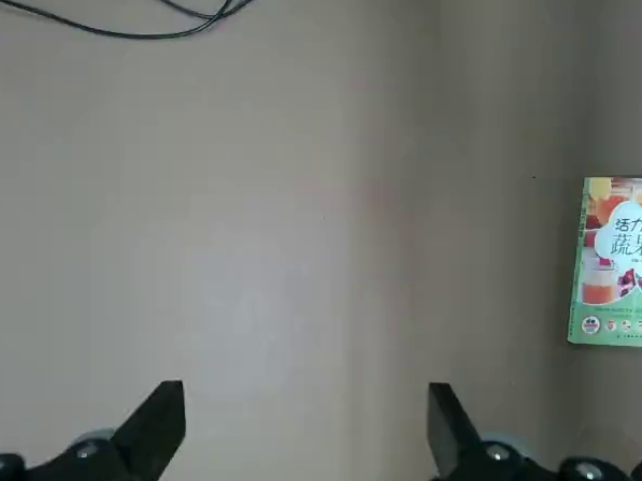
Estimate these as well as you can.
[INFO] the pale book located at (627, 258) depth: 58 cm
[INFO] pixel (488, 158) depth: 58 cm
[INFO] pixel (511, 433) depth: 62 cm
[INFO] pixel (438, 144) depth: 58 cm
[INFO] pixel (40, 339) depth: 61 cm
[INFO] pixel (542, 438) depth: 62 cm
